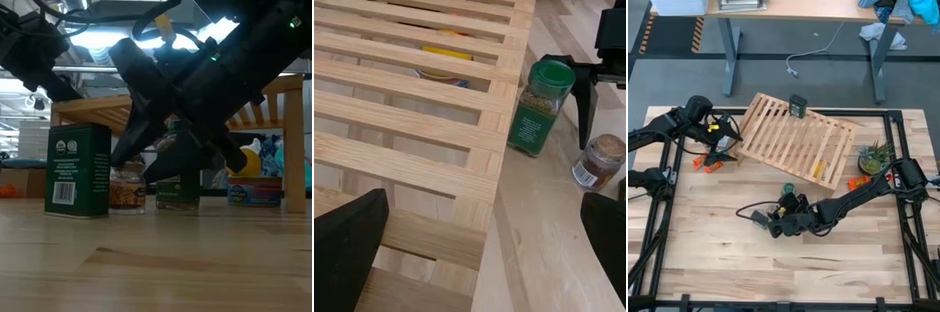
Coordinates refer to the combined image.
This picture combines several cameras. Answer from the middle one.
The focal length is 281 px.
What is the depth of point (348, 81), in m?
0.156
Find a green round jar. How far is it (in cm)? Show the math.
Location: (540, 113)
Opposite edges: (518, 149), (559, 61)
Apparent span = √((559 - 518)² + (149 - 61)²) = 97 px
True span ≈ 10.8 cm
Depth = focal length × true span / apparent span = 281 × 10.8 / 97 = 31.3 cm
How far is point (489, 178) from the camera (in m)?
0.121
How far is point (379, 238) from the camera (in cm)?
10.2
